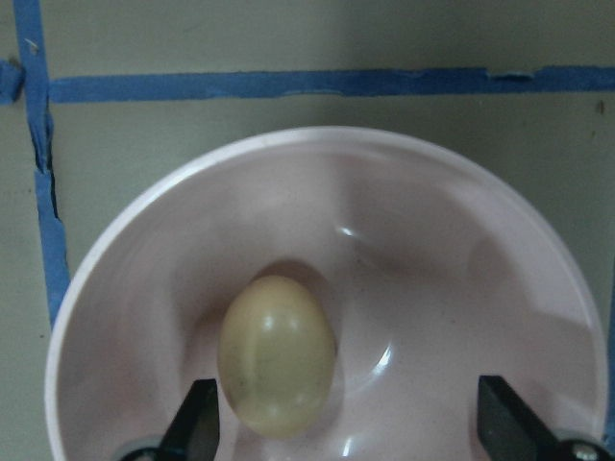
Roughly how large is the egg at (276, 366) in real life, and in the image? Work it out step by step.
True size ≈ 5.6 cm
Endpoints: (276, 276), (276, 437)
Size in the image = 437 - 276 = 161 px
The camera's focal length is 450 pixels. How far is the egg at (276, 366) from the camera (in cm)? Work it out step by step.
Depth = focal length × true size / size in the image = 450 × 5.6 / 161 = 15.7 cm
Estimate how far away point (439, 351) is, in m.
0.173
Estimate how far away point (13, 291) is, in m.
0.182
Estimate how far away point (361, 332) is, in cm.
18.0
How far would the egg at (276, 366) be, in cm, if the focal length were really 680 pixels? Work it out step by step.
Depth = focal length × true size / size in the image = 680 × 5.6 / 161 = 23.7 cm
